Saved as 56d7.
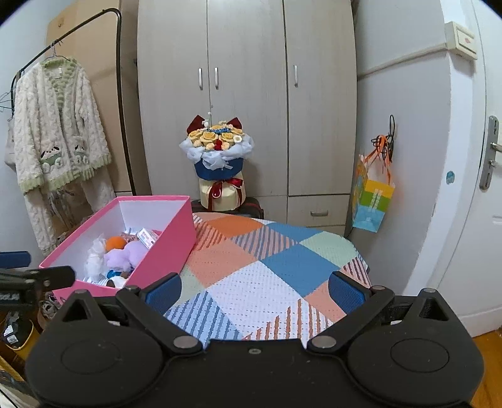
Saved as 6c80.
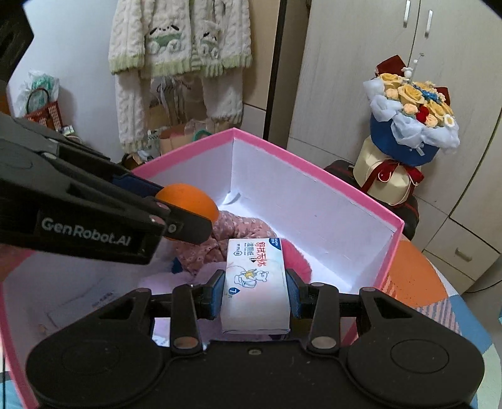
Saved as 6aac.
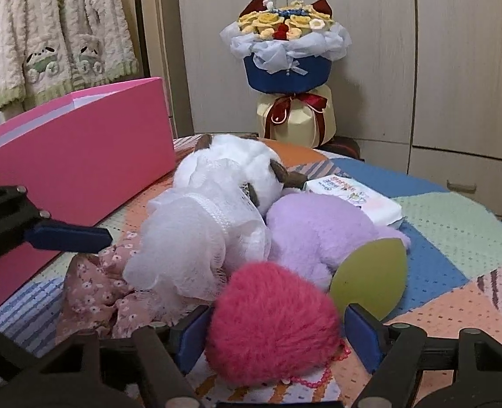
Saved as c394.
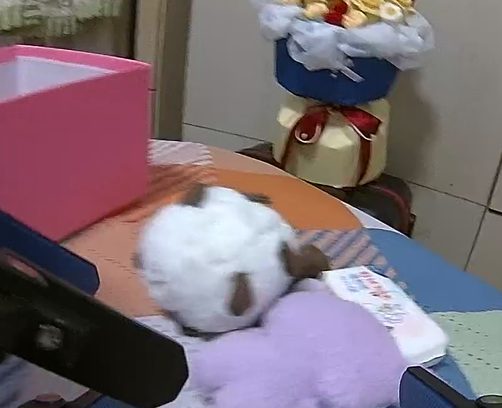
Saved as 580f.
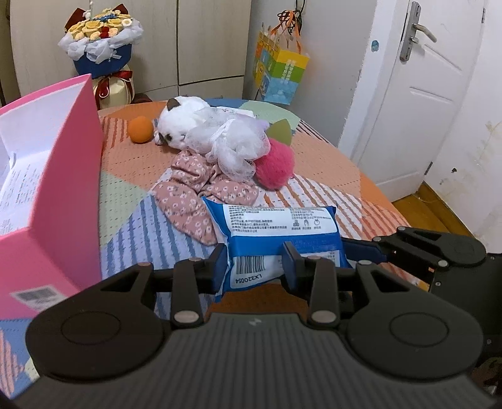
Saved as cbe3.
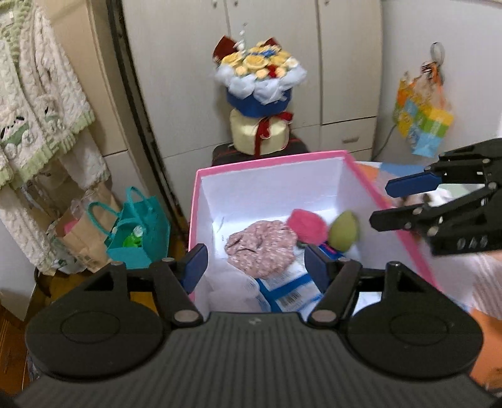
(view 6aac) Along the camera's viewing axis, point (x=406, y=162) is eighty-seven centimetres out.
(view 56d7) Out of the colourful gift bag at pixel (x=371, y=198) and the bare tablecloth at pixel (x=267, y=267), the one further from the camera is the colourful gift bag.
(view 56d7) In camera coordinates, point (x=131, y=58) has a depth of ninety-seven centimetres.
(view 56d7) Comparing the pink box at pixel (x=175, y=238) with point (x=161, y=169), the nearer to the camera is the pink box at pixel (x=175, y=238).
